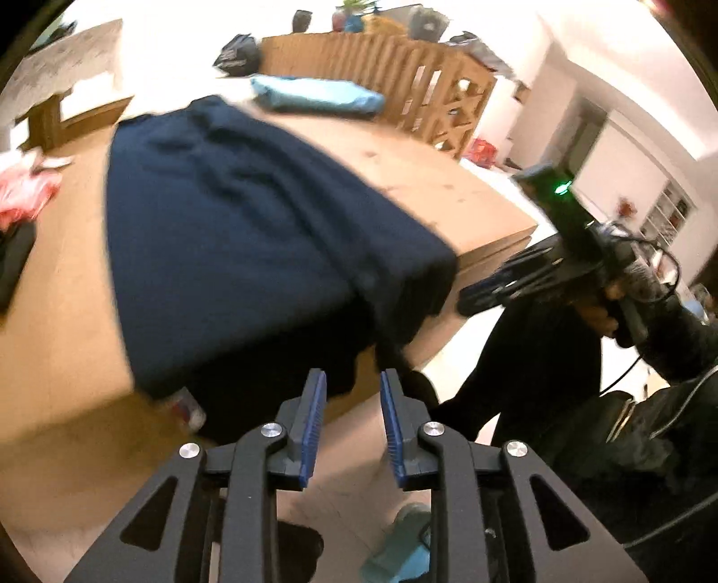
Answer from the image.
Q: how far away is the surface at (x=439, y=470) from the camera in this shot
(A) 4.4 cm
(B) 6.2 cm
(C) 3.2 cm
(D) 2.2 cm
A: B
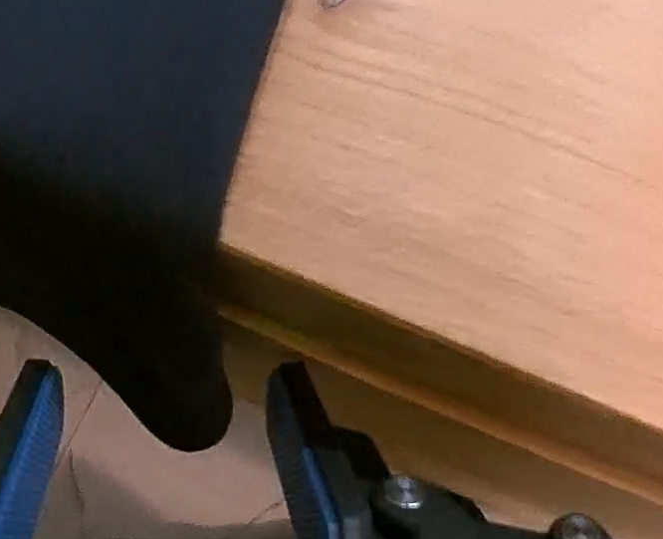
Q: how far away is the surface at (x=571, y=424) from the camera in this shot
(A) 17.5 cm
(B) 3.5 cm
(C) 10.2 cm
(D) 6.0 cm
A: C
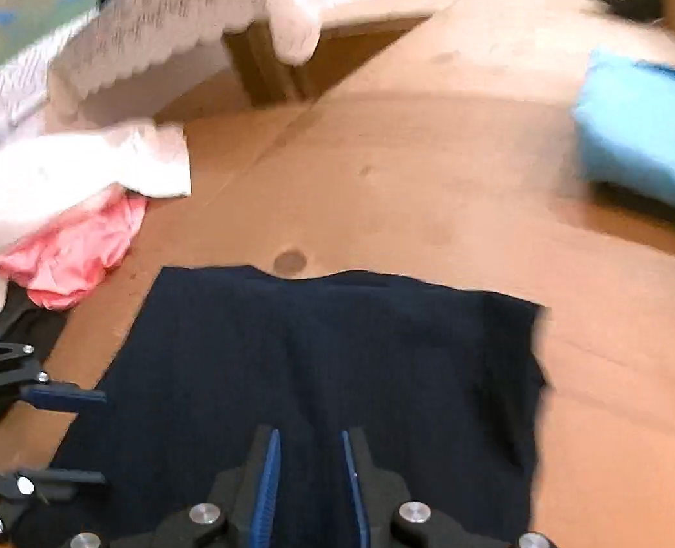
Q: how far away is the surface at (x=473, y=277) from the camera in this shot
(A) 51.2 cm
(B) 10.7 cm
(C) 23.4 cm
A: C
